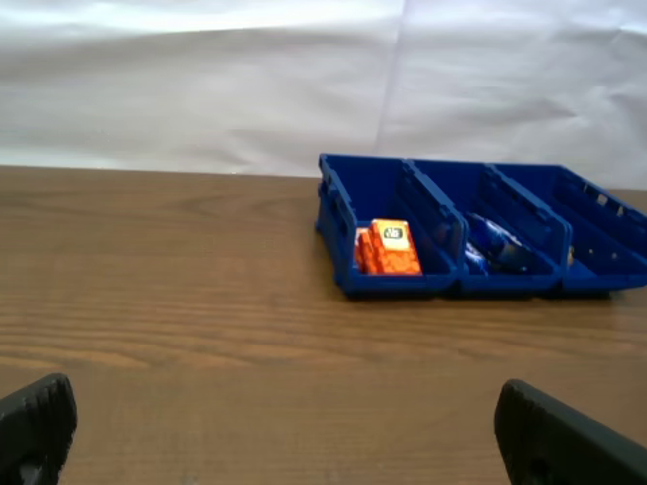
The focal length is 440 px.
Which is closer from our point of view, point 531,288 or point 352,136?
point 531,288

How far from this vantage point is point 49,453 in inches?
3.37

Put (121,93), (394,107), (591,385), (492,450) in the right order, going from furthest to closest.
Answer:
(394,107), (121,93), (591,385), (492,450)

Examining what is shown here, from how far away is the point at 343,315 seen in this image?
0.381 meters

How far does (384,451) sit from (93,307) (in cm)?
24.8

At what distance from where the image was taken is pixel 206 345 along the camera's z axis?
32.7cm

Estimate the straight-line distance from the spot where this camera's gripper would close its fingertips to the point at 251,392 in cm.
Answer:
21.6

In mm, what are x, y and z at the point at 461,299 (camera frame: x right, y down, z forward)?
(128, 54, 426)

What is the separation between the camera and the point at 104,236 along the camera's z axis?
0.428 metres

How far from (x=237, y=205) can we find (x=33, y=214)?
227mm

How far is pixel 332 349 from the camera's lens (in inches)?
13.60

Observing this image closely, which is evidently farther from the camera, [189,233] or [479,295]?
[189,233]

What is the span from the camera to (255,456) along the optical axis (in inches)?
10.22

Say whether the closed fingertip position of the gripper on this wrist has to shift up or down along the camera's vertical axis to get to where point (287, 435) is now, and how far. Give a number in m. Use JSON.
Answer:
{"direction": "down", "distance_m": 0.087}

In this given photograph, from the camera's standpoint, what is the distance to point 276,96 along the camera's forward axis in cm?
55.4

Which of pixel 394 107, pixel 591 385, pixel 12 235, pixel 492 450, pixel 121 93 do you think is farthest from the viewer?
pixel 394 107

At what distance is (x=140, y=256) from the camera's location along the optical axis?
1.339 feet

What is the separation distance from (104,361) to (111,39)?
0.383 meters

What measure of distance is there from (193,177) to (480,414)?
43.9 cm

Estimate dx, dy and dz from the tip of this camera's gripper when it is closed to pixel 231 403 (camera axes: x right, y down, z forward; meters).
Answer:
(-0.052, 0.072, 0.192)

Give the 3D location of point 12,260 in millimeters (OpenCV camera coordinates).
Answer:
(-288, 17, 374)

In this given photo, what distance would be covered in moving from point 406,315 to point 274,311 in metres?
0.117

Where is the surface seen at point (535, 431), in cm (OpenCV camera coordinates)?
(3.7, 3.3, 8.1)

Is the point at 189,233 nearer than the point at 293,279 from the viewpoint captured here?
No

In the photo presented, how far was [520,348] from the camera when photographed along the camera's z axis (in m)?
0.381

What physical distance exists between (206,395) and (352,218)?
0.592ft

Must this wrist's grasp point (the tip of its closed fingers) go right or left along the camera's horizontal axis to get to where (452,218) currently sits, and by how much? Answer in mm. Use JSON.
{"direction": "right", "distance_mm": 121}
